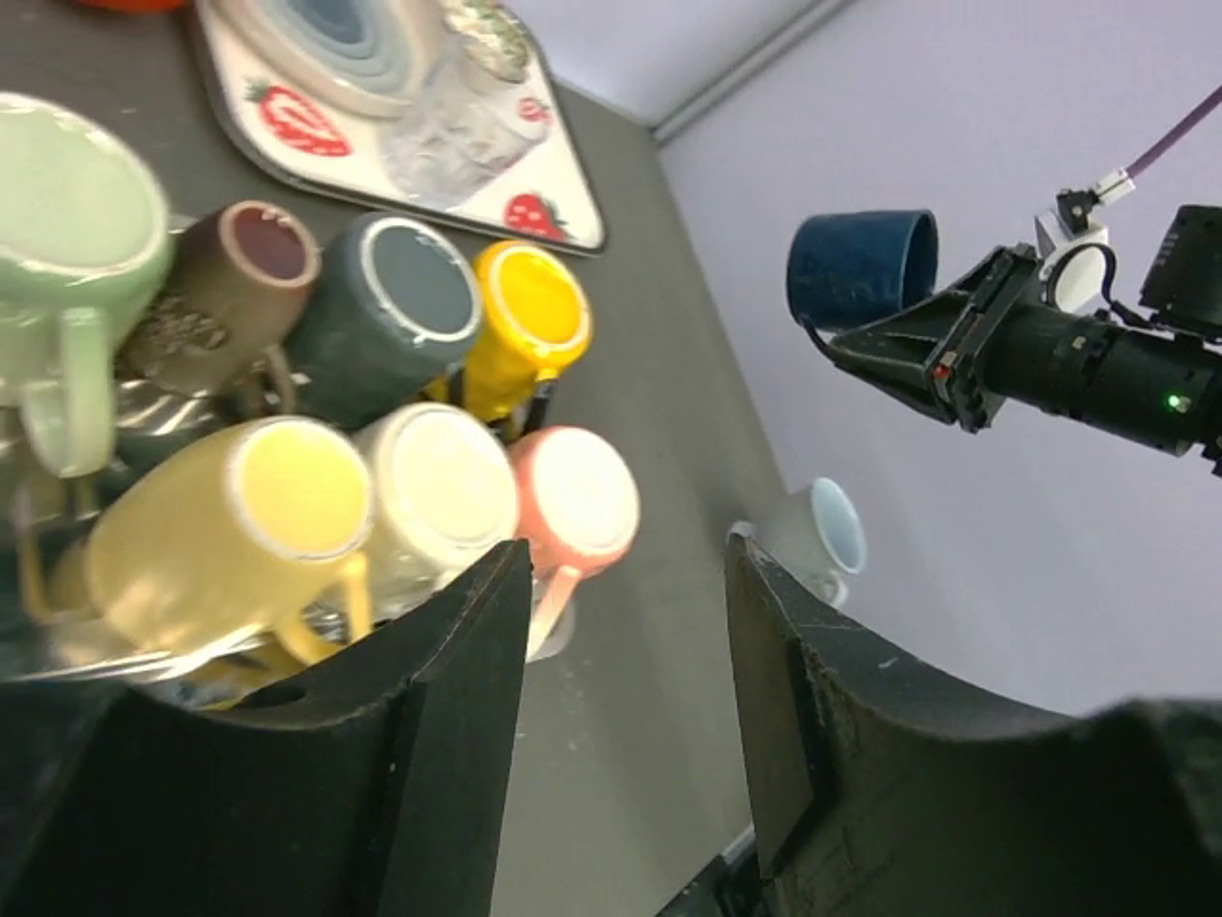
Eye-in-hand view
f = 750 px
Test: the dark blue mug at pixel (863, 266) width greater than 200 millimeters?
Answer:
No
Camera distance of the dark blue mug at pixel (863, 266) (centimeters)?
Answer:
About 49.4 centimeters.
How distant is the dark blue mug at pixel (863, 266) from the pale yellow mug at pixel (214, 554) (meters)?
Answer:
Somewhere around 0.417 meters.
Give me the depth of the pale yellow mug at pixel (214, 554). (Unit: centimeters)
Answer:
Around 25.3 centimeters.
